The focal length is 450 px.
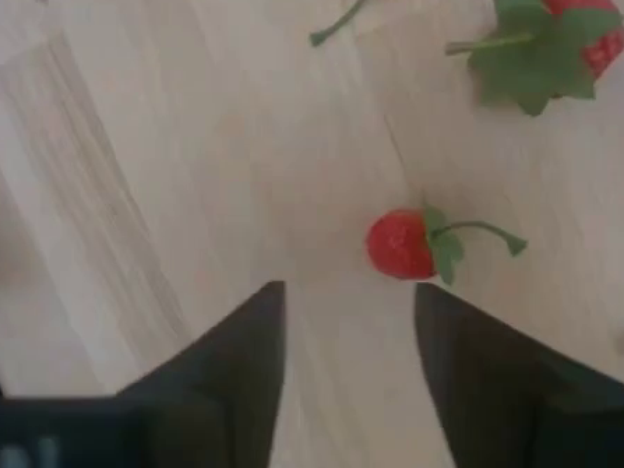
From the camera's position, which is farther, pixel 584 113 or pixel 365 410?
pixel 365 410

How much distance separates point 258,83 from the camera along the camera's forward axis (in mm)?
156

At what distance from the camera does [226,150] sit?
16.1 centimetres

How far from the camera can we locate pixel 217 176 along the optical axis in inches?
6.44

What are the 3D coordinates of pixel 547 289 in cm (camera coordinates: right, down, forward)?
(8.0, 1.9, 15.2)

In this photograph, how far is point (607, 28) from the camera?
11.4cm

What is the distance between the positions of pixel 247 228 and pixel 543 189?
10.2cm

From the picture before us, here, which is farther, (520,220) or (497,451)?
(520,220)

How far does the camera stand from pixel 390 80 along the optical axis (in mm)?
149

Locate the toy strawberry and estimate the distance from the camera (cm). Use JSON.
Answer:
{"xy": [402, 243], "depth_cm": 14.2}

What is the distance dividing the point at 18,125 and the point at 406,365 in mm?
172

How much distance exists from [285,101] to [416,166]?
0.050 meters

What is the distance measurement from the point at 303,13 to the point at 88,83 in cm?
8.3

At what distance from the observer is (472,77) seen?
14.5cm

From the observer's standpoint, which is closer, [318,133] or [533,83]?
[533,83]

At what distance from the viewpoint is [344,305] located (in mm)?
164

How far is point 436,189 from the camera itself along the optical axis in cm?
15.2

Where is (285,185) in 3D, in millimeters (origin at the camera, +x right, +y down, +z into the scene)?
(-9, -17, 160)
